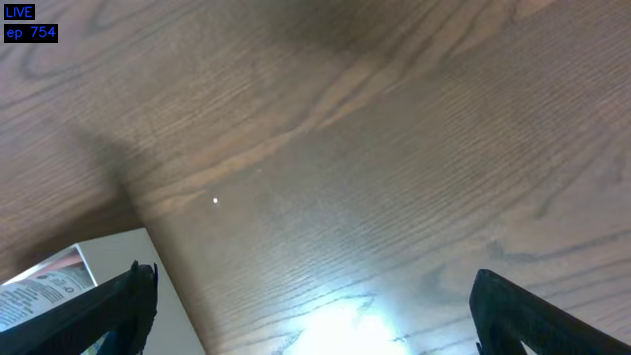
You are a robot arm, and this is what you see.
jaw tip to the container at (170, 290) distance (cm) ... 31.3
